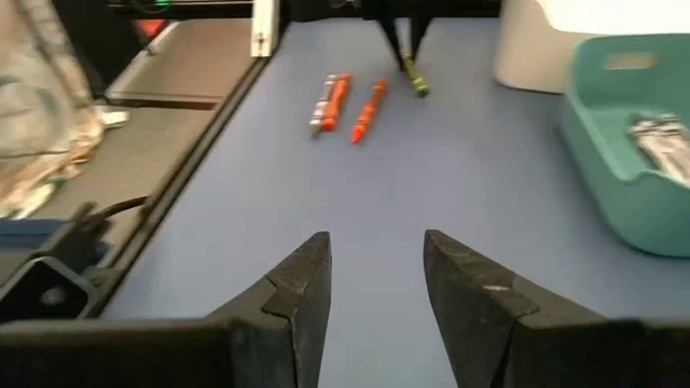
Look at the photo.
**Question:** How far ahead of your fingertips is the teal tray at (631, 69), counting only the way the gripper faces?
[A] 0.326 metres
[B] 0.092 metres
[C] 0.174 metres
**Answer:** C

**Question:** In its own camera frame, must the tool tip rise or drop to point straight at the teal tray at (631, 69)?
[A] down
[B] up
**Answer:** B

